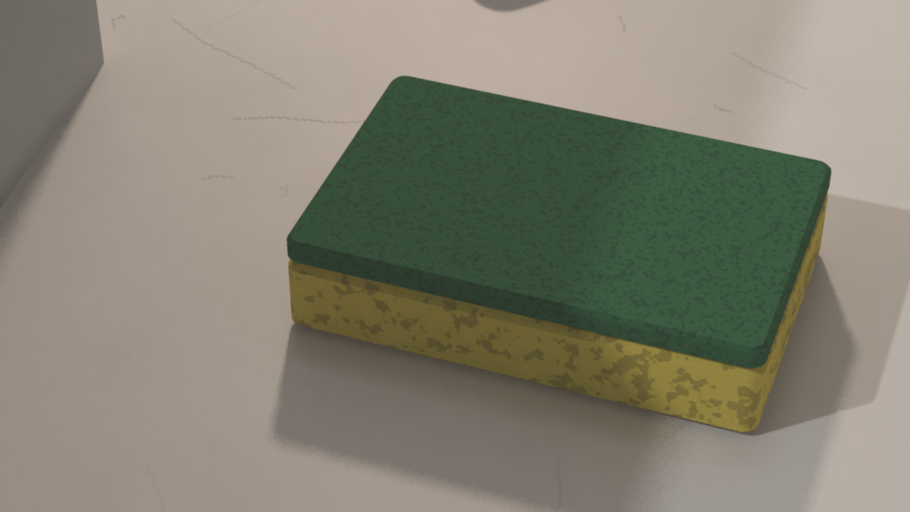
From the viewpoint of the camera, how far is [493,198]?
1.518ft

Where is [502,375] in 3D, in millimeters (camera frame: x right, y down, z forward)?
(10, 26, 455)

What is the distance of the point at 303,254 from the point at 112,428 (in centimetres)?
5.5

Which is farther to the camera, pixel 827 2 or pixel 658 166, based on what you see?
pixel 827 2

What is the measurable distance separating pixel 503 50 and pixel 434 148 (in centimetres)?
8.4

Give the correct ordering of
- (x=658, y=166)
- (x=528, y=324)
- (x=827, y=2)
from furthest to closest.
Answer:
(x=827, y=2) > (x=658, y=166) > (x=528, y=324)

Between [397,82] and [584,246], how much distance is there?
7.5cm

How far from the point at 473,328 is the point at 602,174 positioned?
5.0cm

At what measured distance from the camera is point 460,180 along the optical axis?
18.41 inches

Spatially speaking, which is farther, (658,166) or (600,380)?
(658,166)

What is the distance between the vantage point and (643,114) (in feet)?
1.743

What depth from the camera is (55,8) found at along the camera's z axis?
0.512m

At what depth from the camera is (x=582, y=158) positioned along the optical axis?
47.4cm

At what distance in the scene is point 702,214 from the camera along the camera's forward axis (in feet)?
1.504

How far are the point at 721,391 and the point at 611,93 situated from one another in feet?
0.418

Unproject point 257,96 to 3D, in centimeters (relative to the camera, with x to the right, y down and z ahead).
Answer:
(-5.1, -4.1, 53.7)

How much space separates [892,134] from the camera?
0.525 m

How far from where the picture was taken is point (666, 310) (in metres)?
0.433

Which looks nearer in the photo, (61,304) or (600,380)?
(600,380)

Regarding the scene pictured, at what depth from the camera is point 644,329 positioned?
16.94 inches

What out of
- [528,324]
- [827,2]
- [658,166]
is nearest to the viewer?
[528,324]

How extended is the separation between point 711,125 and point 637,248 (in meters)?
0.088

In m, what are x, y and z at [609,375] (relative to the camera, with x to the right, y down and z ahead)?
(0.033, 0.025, 0.442)
